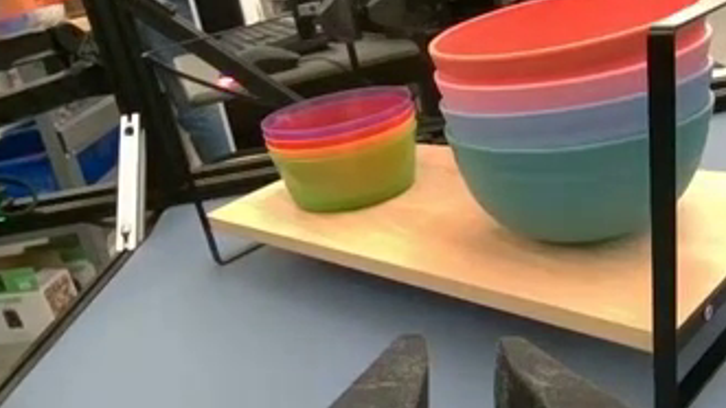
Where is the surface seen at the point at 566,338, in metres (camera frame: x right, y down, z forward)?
(0.117, 0.077, 0.394)

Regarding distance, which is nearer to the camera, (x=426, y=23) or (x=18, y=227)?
(x=426, y=23)

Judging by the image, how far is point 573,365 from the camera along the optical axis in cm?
36.7

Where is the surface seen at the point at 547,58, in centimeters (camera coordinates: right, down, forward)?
(8.5, -6.6, 32.3)

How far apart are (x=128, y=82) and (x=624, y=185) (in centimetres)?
55.1

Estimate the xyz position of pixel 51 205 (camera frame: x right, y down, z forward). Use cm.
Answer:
(-36.0, 0.2, 83.5)

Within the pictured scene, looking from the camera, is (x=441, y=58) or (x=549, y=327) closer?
(x=441, y=58)

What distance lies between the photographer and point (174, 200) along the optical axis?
0.779 metres

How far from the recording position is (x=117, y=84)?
0.740m

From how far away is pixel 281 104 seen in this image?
737 millimetres

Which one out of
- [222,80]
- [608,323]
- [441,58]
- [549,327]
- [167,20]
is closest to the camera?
[608,323]

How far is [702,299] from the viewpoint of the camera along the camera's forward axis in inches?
12.51

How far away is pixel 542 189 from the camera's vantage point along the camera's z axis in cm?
35.5

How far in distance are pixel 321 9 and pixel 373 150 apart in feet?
0.492

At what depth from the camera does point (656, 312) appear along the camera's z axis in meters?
0.294

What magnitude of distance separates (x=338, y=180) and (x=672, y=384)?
0.934ft

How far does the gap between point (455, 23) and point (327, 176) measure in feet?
0.568

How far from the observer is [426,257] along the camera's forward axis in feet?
1.395

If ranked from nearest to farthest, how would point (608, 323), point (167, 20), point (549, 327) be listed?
point (608, 323), point (549, 327), point (167, 20)

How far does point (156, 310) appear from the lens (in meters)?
0.552

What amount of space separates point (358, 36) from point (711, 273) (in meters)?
0.365

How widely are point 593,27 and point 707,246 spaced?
0.148m

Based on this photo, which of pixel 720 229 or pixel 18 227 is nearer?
pixel 720 229
